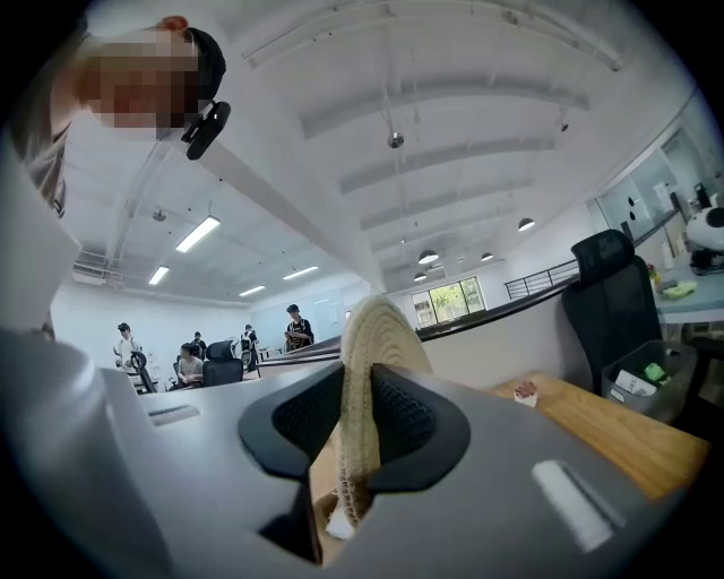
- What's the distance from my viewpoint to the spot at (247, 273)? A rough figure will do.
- about 5.7 meters
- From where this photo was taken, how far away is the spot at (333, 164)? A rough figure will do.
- about 2.6 meters
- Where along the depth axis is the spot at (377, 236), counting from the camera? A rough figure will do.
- about 5.3 meters
